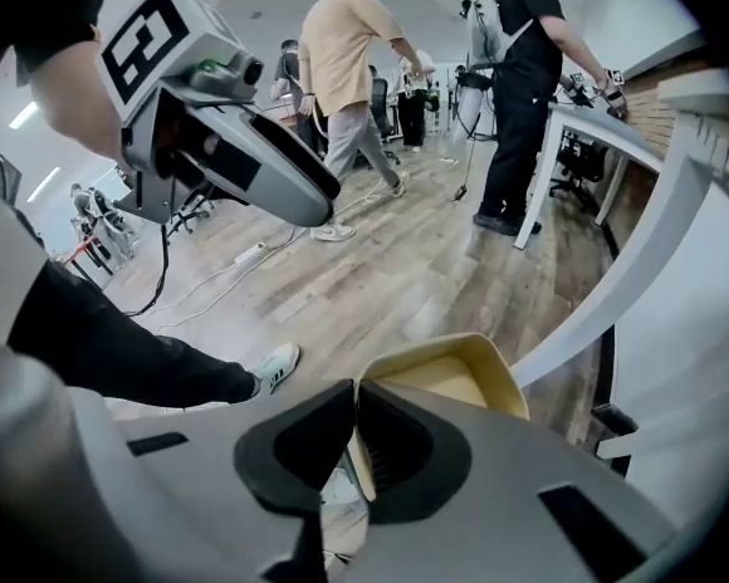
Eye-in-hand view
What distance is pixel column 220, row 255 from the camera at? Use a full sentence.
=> The distance from the camera to pixel column 220, row 255 comes out to 1.21 m.
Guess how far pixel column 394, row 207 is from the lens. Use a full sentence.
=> Pixel column 394, row 207 lies at roughly 1.34 m from the camera.
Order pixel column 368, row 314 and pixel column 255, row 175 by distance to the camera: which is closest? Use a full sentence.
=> In the comparison between pixel column 368, row 314 and pixel column 255, row 175, the closer to the camera is pixel column 255, row 175.
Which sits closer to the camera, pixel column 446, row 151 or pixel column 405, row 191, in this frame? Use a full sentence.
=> Checking pixel column 446, row 151 against pixel column 405, row 191, the one with less depth is pixel column 405, row 191.
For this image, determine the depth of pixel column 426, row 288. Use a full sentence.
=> The distance from the camera to pixel column 426, row 288 is 0.82 m.
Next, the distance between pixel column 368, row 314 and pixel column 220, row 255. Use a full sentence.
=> A straight line from pixel column 368, row 314 to pixel column 220, row 255 would be 1.26 m long.
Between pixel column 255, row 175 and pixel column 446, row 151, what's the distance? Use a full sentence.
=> The direct distance between pixel column 255, row 175 and pixel column 446, row 151 works out to 3.64 m.
